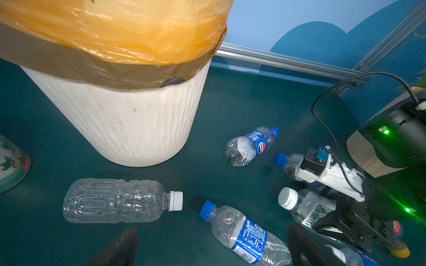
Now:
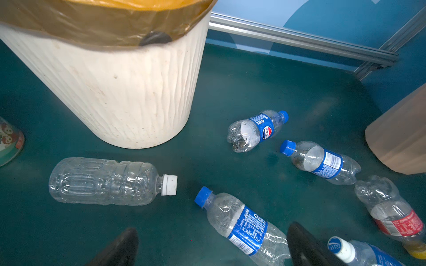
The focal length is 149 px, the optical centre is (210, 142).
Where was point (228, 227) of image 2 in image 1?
[231, 239]
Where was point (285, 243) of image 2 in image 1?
[284, 250]
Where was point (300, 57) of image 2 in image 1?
[286, 76]
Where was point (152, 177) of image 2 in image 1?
[160, 194]
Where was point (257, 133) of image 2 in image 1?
[253, 149]
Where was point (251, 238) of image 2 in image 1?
[253, 248]
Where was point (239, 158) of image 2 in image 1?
[237, 172]
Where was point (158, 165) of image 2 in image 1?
[163, 182]
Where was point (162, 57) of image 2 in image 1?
[175, 92]
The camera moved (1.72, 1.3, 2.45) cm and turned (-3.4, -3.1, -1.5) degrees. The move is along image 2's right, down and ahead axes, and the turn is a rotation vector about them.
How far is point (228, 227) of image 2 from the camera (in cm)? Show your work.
Match in image 1: (231, 239)
Lens distortion: small, but non-square pixels can throw off triangulation
Estimated depth ≈ 21.3 cm
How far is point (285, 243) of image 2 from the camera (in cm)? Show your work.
Match in image 1: (284, 250)
Lens distortion: small, but non-square pixels can throw off triangulation
Estimated depth ≈ 21.3 cm
